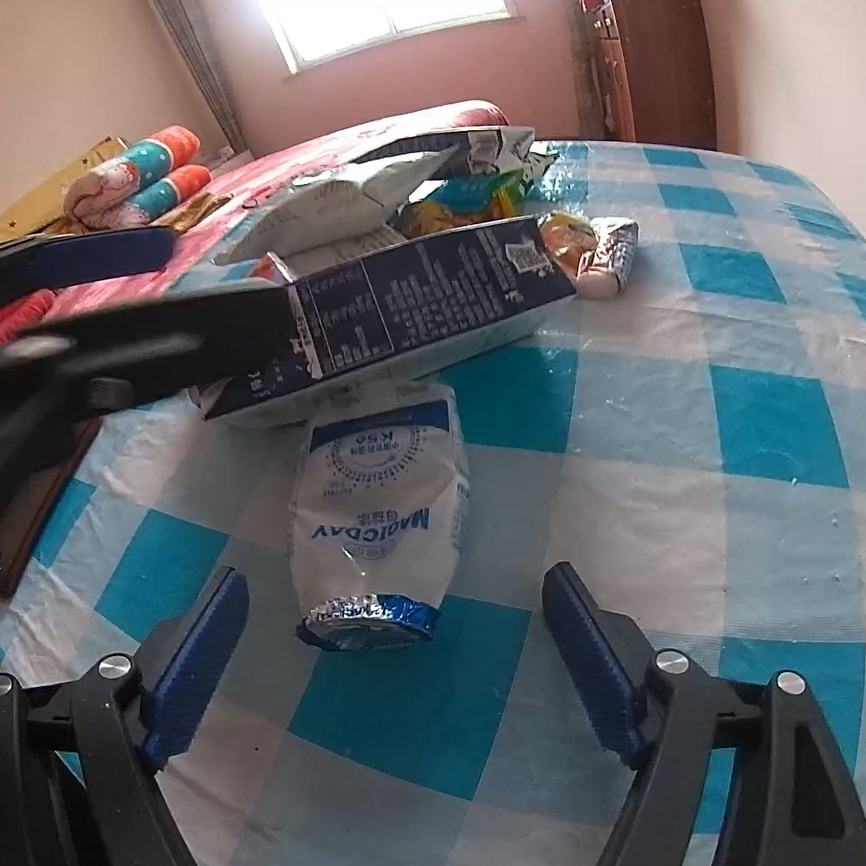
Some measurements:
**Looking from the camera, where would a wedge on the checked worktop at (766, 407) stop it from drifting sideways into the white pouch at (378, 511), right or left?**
Left

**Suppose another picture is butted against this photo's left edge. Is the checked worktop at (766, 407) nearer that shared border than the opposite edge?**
No

